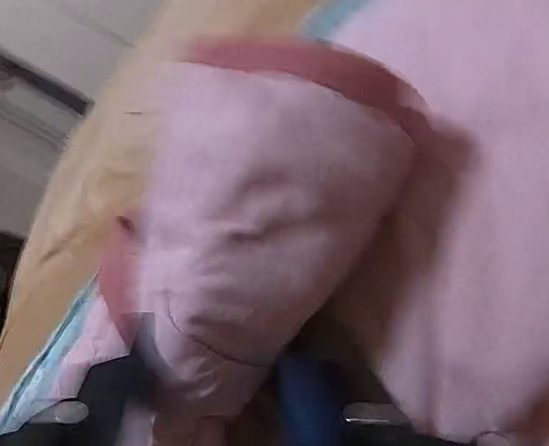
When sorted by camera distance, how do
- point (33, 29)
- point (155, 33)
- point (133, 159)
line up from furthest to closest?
point (33, 29), point (155, 33), point (133, 159)

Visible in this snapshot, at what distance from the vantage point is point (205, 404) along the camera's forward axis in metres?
0.100

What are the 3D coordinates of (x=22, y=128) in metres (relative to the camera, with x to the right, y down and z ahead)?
(-1.752, -0.675, 2.743)

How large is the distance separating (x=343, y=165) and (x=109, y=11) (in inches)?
98.98

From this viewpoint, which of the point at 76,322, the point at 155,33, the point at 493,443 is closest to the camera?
the point at 493,443

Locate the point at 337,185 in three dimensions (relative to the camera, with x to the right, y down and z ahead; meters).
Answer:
(0.015, -0.009, 0.104)

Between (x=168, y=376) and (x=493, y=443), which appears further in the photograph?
(x=168, y=376)

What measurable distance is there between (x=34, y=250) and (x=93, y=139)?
0.333 metres

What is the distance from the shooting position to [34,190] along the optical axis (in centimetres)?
306.3

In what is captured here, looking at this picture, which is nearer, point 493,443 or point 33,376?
point 493,443

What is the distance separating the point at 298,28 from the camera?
1.339 ft

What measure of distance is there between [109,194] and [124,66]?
0.920 metres

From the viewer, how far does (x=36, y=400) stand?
20.17 inches

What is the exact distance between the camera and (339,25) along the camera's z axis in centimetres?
34.4

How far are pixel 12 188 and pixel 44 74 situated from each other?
107.4 cm

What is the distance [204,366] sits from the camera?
99 millimetres

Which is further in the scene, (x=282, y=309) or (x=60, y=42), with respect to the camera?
(x=60, y=42)

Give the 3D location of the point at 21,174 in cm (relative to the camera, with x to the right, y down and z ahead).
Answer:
(-195.5, -37.7, 307.4)

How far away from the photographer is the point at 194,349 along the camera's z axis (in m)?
0.098

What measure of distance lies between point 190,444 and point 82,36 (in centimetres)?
257.0

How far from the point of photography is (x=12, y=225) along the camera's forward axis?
2.615 m

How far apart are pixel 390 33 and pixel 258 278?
206 millimetres

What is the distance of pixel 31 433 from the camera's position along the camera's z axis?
67 mm
